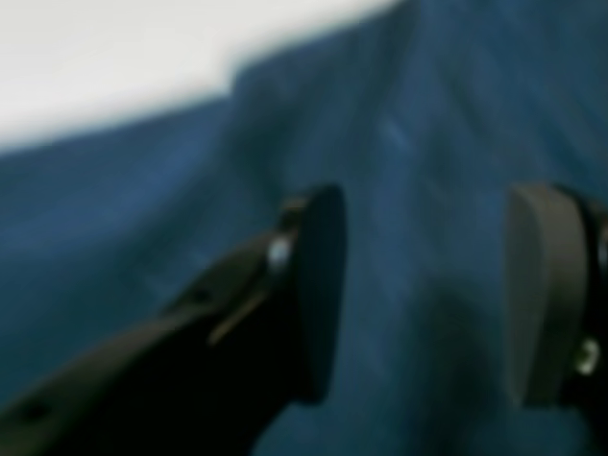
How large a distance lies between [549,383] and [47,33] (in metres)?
0.180

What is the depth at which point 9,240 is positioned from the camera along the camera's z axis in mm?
166

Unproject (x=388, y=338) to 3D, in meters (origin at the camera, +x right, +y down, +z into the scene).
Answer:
(0.024, 0.031, 0.143)

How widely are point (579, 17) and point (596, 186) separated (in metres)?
0.066

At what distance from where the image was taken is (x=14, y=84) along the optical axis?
181 millimetres

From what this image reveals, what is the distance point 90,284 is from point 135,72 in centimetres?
6.7

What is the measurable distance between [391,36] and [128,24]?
83mm

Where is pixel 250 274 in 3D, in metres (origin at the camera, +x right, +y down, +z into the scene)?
(-0.008, 0.008, 0.088)

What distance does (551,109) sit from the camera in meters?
0.160

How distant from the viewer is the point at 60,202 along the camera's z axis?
0.168 metres

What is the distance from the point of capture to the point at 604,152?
15.2 cm

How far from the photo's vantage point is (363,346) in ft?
0.473

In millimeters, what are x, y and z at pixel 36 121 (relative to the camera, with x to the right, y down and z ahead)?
(-75, -31, 177)

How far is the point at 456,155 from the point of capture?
159mm

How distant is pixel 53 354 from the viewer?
0.155m

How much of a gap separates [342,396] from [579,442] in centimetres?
6.7

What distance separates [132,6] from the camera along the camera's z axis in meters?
0.189
